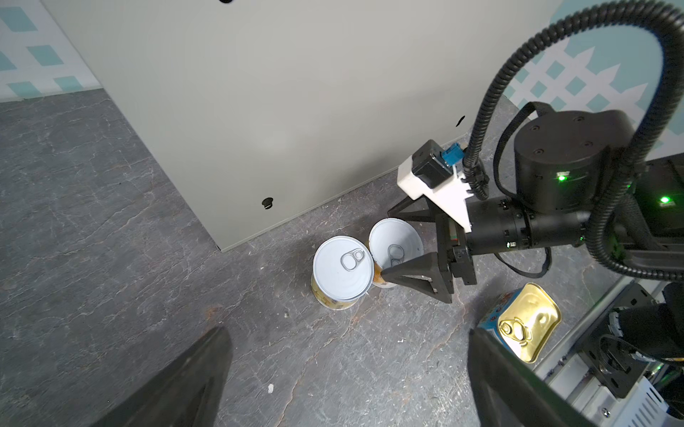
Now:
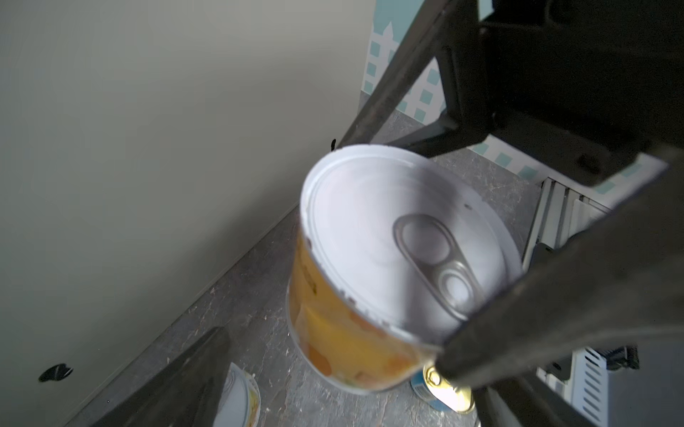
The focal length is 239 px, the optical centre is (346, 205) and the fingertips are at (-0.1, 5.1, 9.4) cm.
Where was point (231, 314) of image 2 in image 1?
[349, 221]
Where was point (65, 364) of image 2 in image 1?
[271, 199]
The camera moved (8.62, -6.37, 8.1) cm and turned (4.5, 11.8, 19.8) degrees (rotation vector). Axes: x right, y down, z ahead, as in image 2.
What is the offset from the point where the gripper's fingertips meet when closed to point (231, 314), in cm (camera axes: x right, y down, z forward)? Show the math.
Match in image 1: (349, 221)
Lens distortion: small
Corrected for the turn = (349, 221) rotated by (-4.5, -11.8, -19.8) degrees = (309, 247)
Disparity in x = 309 − 231 = 78 px
Pixels from centre = 309 − 346 = -37 px
Depth = (focal length × move right − pixels from centre × move ahead) / disparity = (239 × 8.62 − (-37) × 8.1) / 78 = (2060.18 − (-299.7)) / 78 = 2359.88 / 78 = 30.3 cm
Right of the camera ≈ -14.7 cm
Down from the camera ≈ 13.0 cm
From the fingertips = (right, down, depth) − fingertips = (-14.7, 13.0, 30.3) − (-0.1, 5.1, 9.4) = (-14.6, 7.9, 20.9) cm
Is that point where the fingertips would close? no
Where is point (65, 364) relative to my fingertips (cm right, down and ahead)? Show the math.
Match in image 1: (271, 199)
Lens distortion: small
Corrected for the turn = (271, 199) rotated by (-4.5, -11.8, -19.8) degrees = (219, 255)
Disparity in x = 219 − 65 = 154 px
Pixels from centre = 219 − 346 = -127 px
Depth = (focal length × move right − pixels from centre × move ahead) / disparity = (239 × 8.62 − (-127) × 8.1) / 154 = (2060.18 − (-1028.7)) / 154 = 3088.88 / 154 = 20.1 cm
Right of the camera ≈ -23.7 cm
Down from the camera ≈ 12.5 cm
From the fingertips = (right, down, depth) − fingertips = (-23.7, 12.5, 20.1) − (-0.1, 5.1, 9.4) = (-23.6, 7.4, 10.7) cm
Is that point where the fingertips would close? no
